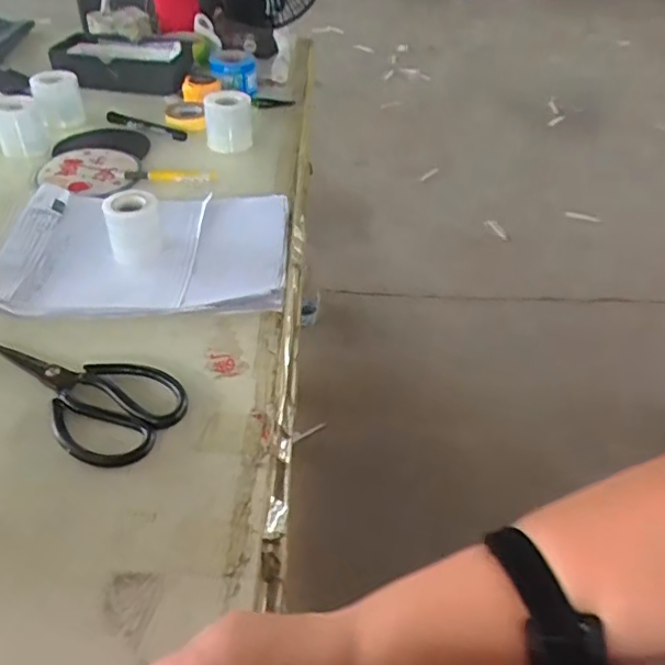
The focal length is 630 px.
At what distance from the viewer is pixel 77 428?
527 mm

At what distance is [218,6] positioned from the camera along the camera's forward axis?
3.743ft

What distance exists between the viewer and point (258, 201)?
31.28 inches

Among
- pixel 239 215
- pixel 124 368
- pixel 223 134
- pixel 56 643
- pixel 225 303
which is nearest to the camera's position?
pixel 56 643

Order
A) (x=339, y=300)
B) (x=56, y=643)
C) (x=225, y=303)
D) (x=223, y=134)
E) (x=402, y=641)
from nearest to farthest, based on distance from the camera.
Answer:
(x=402, y=641) < (x=56, y=643) < (x=225, y=303) < (x=223, y=134) < (x=339, y=300)

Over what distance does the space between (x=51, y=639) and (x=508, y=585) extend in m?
0.295

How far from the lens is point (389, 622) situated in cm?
31.2

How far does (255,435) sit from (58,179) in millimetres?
521

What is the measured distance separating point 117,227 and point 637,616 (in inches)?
22.99

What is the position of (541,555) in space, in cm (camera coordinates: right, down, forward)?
(10.6, 11.3, 32.1)

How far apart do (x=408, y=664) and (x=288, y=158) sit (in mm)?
763

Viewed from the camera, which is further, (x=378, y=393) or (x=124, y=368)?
(x=378, y=393)

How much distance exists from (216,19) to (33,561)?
1.025 metres

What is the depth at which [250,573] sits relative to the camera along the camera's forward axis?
1.456 ft

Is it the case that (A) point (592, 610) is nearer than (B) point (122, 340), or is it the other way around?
(A) point (592, 610)

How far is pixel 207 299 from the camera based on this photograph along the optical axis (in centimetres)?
64.3

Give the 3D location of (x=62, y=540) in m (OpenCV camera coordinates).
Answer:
(-0.195, 0.150, 0.453)

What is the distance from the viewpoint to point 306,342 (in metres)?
2.023

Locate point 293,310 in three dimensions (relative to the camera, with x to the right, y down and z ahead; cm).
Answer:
(-4.2, -2.4, 67.1)

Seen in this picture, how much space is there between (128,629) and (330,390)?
165.6cm

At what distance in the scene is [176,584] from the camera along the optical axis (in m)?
0.436

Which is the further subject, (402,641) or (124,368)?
(124,368)

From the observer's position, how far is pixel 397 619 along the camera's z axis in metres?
0.312
